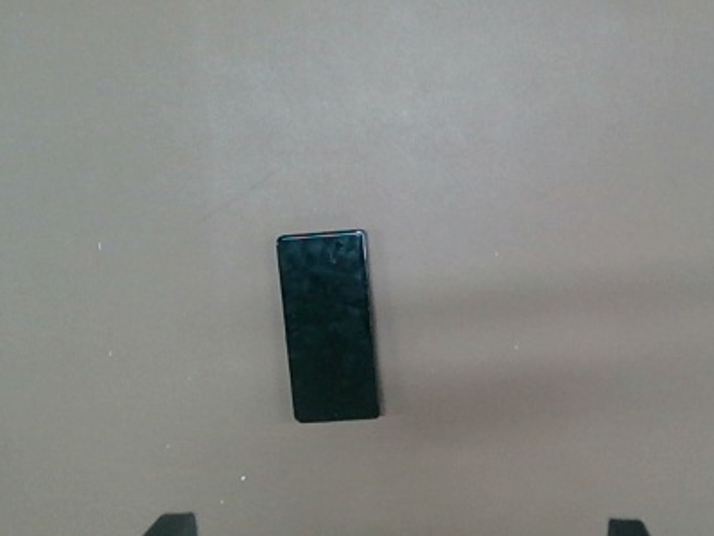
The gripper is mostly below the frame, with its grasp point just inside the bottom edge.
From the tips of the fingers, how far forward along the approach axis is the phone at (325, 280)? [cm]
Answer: Still 40.8 centimetres.
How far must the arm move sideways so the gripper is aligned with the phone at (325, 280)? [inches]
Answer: 3.6 inches to the left, more or less.
